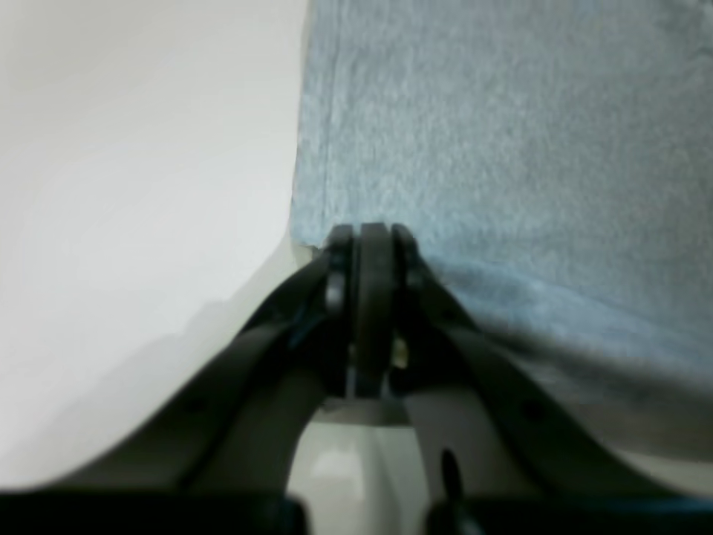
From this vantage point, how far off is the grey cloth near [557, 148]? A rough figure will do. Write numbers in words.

two hundred ninety-eight millimetres

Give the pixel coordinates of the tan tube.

not in frame

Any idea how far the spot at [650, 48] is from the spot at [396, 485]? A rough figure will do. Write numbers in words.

four hundred thirty-three millimetres

